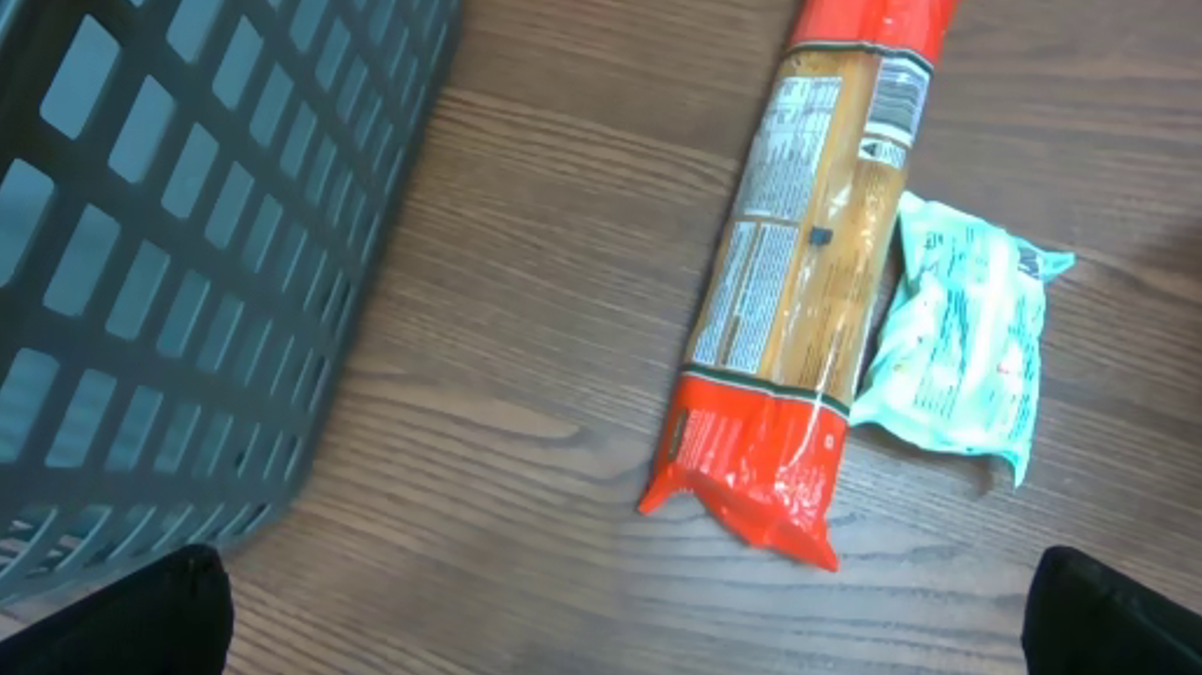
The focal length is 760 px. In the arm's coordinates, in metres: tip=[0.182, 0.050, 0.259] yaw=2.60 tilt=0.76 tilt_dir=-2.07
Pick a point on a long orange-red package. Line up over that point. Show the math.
Long orange-red package: pixel (764, 393)
Where the gripper would land: (634, 566)
Gap right in the image ≈ 0.057 m
Gap up in the image ≈ 0.073 m
Image right, in the arm's axes = (cos(yaw), sin(yaw)) = (cos(2.60), sin(2.60)) = (-0.857, 0.516)
Image up, in the arm's axes = (-sin(yaw), cos(yaw)) = (-0.516, -0.857)
Move = gap right · image right + gap up · image up = 0.057 · (-0.857, 0.516) + 0.073 · (-0.516, -0.857) = (-0.087, -0.033) m
Goal = tip + move = (0.182, 0.050) + (-0.087, -0.033) = (0.095, 0.017) m
Length of the move = √((-0.087)² + (-0.033)²) = 0.093 m
Lined up before moving (within 0.02 m)? 0.093 ≥ 0.02, so no
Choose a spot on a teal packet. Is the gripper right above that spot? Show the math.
Teal packet: pixel (955, 367)
Where the gripper would land: (634, 566)
Gap right in the image ≈ 0.143 m
Gap up in the image ≈ 0.085 m
Image right, in the arm's axes = (cos(yaw), sin(yaw)) = (cos(2.60), sin(2.60)) = (-0.857, 0.516)
Image up, in the arm's axes = (-sin(yaw), cos(yaw)) = (-0.516, -0.857)
Move = gap right · image right + gap up · image up = 0.143 · (-0.857, 0.516) + 0.085 · (-0.516, -0.857) = (-0.166, 0.001) m
Goal = tip + move = (0.182, 0.050) + (-0.166, 0.001) = (0.016, 0.051) m
Length of the move = √((-0.166)² + 0.001²) = 0.166 m
Lined up (within 0.02 m)? 0.166 ≥ 0.02, so no
